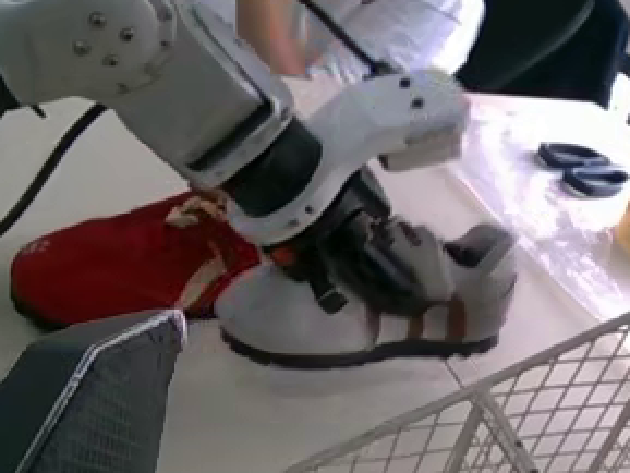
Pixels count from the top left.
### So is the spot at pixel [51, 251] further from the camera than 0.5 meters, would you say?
no

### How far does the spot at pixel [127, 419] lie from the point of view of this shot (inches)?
3.3 inches

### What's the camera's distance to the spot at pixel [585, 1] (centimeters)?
92.4 centimeters

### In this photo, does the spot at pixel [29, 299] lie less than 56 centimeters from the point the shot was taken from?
yes

